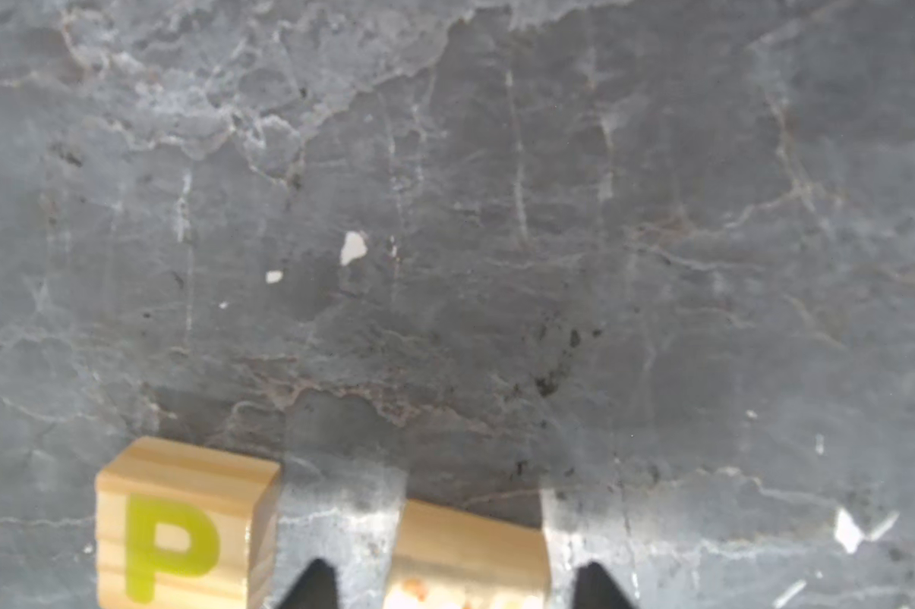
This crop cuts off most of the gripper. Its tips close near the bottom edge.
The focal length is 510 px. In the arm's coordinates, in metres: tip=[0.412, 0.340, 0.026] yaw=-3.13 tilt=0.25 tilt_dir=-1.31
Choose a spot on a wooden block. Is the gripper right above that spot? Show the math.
Wooden block: at (187, 502)
Where the gripper would land: (465, 583)
Gap right in the image ≈ -0.051 m
Gap up in the image ≈ 0.015 m
Image right, in the arm's axes = (cos(yaw), sin(yaw)) = (cos(-3.13), sin(-3.13)) = (-1.000, -0.012)
Image up, in the arm's axes = (-sin(yaw), cos(yaw)) = (0.012, -1.000)
Move = gap right × image right + gap up × image up = -0.051 × (-1.000, -0.012) + 0.015 × (0.012, -1.000) = (0.051, -0.014) m
Target = tip + move = (0.412, 0.340) + (0.051, -0.014) = (0.463, 0.326) m
Distance to move = √(0.051² + (-0.014)²) = 0.053 m
Lined up (within 0.02 m)? 0.053 ≥ 0.02, so no
